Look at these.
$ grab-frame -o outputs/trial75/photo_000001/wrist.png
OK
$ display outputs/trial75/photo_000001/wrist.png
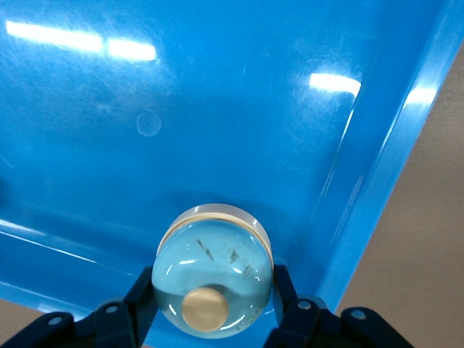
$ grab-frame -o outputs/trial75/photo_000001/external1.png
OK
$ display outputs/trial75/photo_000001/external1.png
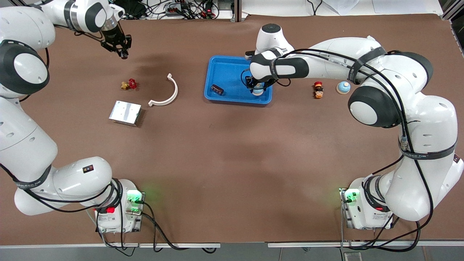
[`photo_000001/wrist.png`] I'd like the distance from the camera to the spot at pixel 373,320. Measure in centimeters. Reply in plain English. Depth: 10.0 centimetres.
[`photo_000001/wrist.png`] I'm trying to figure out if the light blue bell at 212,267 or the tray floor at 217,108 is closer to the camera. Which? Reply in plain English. The light blue bell, by the look of it.
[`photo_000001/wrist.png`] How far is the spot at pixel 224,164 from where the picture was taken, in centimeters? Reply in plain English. It's 17.4 centimetres away.
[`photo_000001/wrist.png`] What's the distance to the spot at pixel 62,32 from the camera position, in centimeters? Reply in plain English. 16.4 centimetres.
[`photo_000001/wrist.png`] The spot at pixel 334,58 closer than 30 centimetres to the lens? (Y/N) Y
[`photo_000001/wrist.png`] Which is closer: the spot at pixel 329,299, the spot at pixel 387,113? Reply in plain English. The nearer one is the spot at pixel 387,113.
